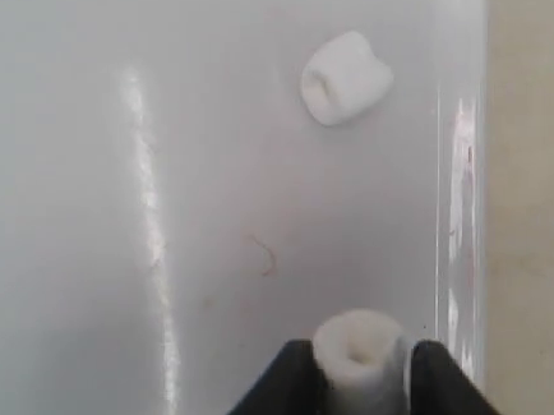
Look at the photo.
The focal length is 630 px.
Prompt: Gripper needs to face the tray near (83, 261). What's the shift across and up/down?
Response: The offset is 7.1 cm left and 0.7 cm up.

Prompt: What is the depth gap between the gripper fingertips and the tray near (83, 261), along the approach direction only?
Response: Estimated 4.3 cm.

